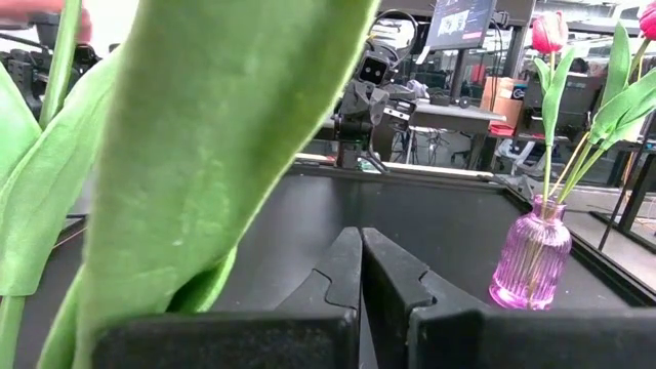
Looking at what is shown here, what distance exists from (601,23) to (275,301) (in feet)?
15.428

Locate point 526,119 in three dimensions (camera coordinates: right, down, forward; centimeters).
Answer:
(129.3, -44.0, 222.7)

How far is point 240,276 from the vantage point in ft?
1.255

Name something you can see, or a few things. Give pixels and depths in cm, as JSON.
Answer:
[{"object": "leaves", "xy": [227, 154], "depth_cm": 5.5}]

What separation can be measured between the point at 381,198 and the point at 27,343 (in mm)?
536

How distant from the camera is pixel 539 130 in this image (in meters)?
2.223

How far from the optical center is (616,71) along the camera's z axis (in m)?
0.286

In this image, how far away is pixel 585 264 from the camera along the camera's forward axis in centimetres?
49.0

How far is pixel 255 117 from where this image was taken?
0.178 feet

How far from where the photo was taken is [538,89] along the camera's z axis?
7.168 ft

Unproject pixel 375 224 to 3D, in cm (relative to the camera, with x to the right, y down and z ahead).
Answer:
(6.8, 6.6, 55.0)

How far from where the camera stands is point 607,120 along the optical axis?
297mm

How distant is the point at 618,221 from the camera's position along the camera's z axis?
2898 mm

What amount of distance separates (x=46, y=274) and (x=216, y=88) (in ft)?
1.424

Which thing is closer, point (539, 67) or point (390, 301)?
point (390, 301)

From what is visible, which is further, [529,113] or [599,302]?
[529,113]

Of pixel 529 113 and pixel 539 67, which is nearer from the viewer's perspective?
pixel 539 67

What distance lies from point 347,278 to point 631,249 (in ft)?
11.160
